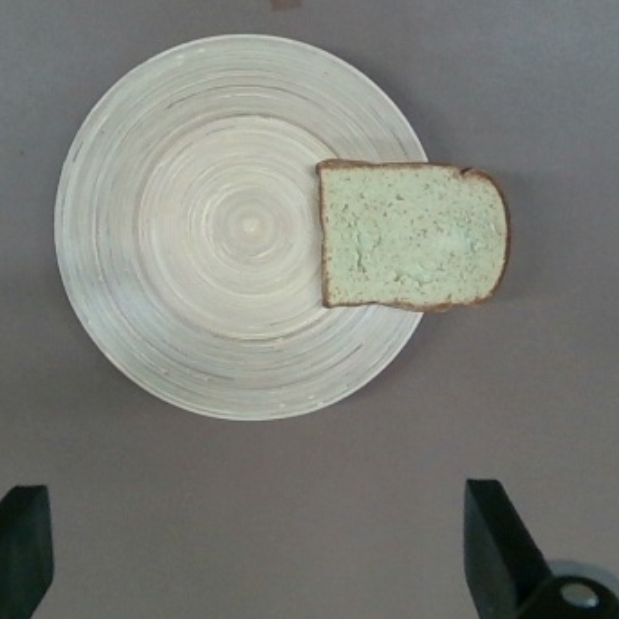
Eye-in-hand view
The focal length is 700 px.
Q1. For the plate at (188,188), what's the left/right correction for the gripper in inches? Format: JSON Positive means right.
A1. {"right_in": -3}

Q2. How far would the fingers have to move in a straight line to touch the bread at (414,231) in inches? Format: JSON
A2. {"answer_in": 15}

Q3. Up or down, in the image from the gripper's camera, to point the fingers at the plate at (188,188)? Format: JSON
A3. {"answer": "up"}

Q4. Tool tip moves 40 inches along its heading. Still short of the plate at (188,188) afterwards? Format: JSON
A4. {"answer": false}

